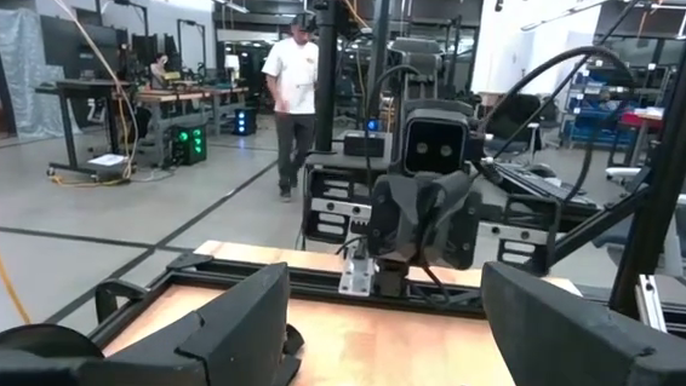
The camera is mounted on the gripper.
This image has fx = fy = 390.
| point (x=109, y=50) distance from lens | 152.8 in. |
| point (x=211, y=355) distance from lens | 2.3 in. |
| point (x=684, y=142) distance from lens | 19.8 in. |
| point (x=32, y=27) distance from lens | 185.9 in. |
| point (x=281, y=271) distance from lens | 3.9 in. |
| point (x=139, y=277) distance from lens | 88.2 in. |
